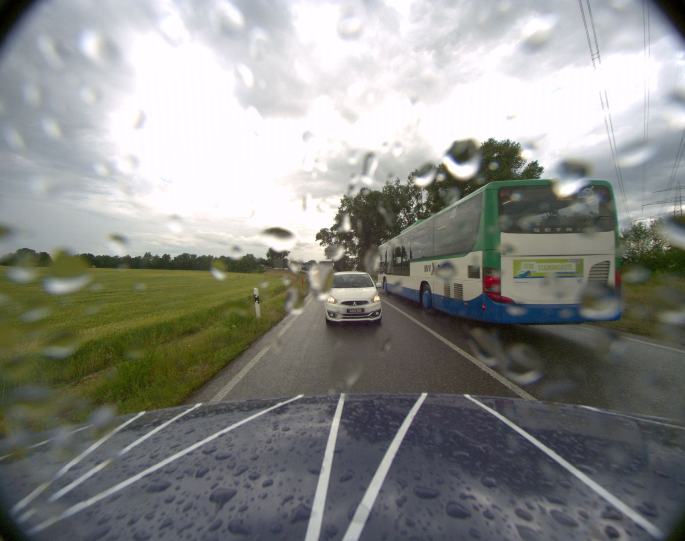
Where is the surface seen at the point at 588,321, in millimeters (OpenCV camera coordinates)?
(3152, 614, 3092)

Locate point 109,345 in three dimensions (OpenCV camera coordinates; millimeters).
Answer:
(-6360, 1960, 6537)

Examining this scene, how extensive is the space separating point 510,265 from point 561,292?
2.60 ft

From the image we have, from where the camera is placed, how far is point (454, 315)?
5581 millimetres

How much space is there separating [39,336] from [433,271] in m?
12.8

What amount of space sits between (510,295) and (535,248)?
844mm

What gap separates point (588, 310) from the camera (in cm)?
308

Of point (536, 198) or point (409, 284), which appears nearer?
point (536, 198)

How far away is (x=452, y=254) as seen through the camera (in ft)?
19.7

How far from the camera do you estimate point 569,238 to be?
3.07 m

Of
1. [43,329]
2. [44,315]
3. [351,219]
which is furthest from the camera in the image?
[351,219]

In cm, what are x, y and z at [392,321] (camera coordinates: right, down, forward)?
(154, 153, 759)

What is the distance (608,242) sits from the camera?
3.08m

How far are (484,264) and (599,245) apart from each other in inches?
59.8

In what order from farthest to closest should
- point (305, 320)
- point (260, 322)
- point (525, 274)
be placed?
1. point (305, 320)
2. point (260, 322)
3. point (525, 274)

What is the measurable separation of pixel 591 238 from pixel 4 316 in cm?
2095

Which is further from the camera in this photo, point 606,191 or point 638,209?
point 606,191

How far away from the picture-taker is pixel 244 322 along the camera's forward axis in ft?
20.5

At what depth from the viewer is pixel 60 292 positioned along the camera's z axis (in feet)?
71.3

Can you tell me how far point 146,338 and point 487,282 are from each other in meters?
9.62

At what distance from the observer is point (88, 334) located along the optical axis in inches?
313

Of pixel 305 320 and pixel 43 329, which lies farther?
pixel 43 329

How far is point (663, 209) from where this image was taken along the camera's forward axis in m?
3.12
